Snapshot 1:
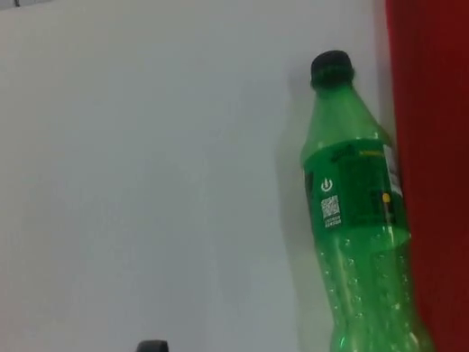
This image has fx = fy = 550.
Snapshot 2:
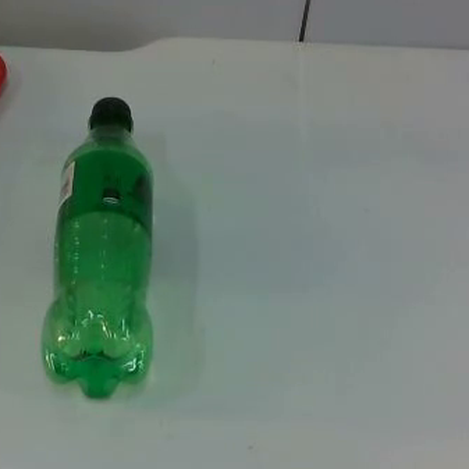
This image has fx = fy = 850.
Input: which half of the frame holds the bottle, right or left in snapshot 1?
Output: right
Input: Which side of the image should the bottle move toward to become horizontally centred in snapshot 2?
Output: right
